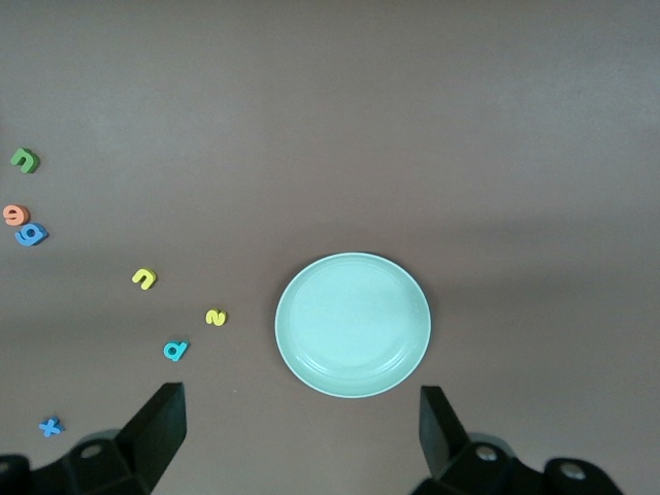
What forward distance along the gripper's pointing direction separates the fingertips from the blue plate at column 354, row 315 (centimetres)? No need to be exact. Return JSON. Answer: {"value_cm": 35}
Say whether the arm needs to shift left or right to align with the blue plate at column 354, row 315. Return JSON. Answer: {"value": "right"}
